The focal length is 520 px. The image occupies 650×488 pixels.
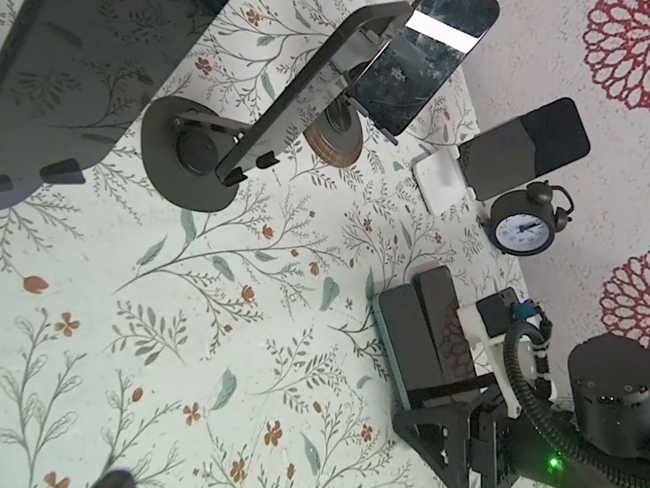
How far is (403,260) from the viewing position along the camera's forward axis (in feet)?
1.836

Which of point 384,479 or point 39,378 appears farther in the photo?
point 384,479

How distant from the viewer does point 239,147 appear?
31.6cm

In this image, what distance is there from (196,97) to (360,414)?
0.280m

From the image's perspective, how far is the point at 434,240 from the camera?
2.031ft

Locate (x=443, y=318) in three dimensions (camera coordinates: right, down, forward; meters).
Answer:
(0.130, 0.074, 0.575)

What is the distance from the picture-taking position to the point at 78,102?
226mm

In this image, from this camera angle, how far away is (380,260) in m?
0.531

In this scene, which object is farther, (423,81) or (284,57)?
(284,57)

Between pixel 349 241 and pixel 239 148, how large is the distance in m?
0.206

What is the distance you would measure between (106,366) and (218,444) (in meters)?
0.089

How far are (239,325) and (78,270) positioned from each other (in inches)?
4.54

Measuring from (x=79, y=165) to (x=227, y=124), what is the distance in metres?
0.109

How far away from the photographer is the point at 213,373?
36.1cm

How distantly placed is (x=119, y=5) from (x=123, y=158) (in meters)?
0.179

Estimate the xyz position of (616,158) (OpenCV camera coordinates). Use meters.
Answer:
(0.438, -0.122, 0.747)

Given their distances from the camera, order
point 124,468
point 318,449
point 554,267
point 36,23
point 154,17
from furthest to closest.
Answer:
point 554,267, point 318,449, point 124,468, point 154,17, point 36,23

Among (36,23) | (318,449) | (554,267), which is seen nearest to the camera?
(36,23)

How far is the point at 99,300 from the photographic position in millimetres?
317

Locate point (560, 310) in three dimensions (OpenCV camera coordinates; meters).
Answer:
(0.380, 0.098, 0.829)

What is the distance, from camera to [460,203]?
0.694 metres

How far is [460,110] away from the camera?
774mm

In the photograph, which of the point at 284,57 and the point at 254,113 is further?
the point at 284,57
